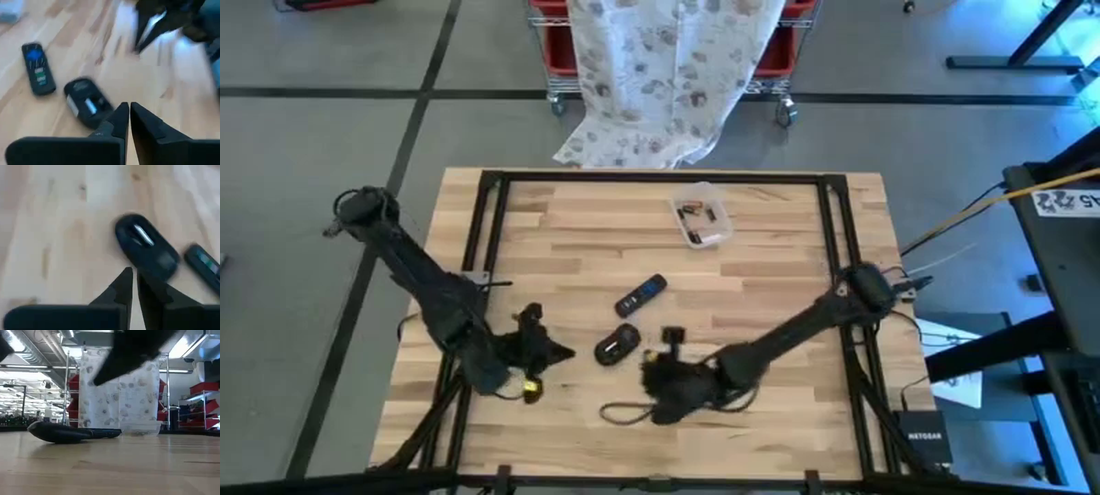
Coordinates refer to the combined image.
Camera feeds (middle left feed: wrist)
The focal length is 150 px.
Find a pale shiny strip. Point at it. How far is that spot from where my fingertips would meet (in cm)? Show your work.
Where the fingertips would meet: pixel (136, 274), depth ≈ 10.9 cm
Pale shiny strip: pixel (142, 235), depth ≈ 21.1 cm
Forward = object depth - fingertip depth = 21.1 - 10.9 = 10.2 cm
Right of the fingertips ≈ 1.8 cm
Down from the fingertips ≈ -3.7 cm
Total distance = √(forward² + right² + down²) = √(10.2² + 1.8² + (-3.7)²) = 11.0 cm
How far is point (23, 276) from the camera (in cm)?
17.1
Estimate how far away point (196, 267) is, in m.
0.231
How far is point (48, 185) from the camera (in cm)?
23.5
